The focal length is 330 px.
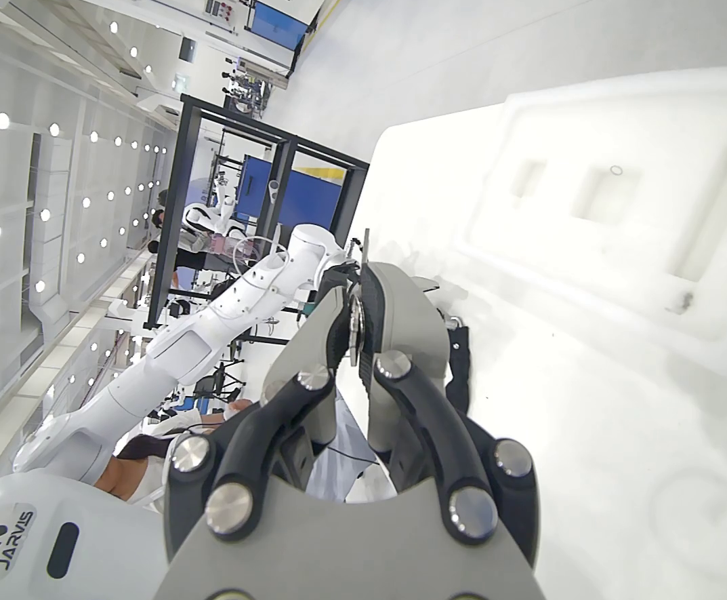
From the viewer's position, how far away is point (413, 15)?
1.984 meters

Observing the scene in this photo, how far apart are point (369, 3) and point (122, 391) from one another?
12.144ft

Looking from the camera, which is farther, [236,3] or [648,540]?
[236,3]

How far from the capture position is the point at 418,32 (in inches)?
74.66

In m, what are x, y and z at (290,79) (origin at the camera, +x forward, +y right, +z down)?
(5.466, -1.313, -3.874)

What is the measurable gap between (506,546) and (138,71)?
768.2 centimetres

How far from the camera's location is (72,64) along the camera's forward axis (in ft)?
11.649

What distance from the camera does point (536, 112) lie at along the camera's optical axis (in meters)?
0.357

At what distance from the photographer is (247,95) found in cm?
562.0

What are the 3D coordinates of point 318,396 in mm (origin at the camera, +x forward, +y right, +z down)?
(81, -11, 24)

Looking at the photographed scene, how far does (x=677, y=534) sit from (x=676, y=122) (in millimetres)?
321

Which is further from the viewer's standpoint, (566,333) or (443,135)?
(443,135)

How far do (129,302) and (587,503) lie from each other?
23.009ft

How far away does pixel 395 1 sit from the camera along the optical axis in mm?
2285

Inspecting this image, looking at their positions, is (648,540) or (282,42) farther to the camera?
(282,42)

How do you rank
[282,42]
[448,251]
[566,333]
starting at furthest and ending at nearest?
1. [282,42]
2. [448,251]
3. [566,333]

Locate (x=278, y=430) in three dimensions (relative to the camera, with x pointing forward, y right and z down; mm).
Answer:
(73, -19, 29)

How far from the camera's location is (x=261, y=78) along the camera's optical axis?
5.142 metres

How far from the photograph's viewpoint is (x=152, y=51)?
17.584 feet

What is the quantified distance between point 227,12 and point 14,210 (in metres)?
3.616

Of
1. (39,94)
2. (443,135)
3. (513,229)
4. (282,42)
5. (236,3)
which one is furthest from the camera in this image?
(282,42)

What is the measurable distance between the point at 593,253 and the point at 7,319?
5.812 metres

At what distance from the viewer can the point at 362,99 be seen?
250.1 cm
